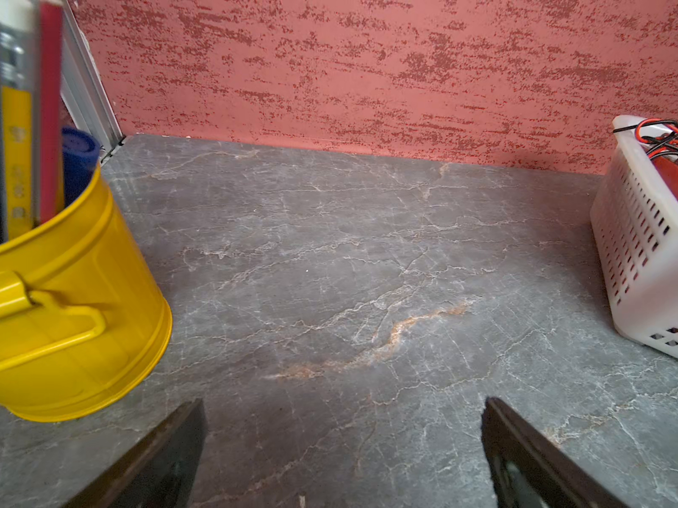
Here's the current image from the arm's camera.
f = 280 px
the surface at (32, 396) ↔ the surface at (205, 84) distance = 0.360 m
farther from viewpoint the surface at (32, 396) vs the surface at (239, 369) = The surface at (239, 369)
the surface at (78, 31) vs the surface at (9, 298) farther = The surface at (78, 31)
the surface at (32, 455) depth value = 0.149 m
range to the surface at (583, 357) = 0.226 m
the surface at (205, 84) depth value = 0.373 m
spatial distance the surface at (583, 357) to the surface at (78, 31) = 0.593 m
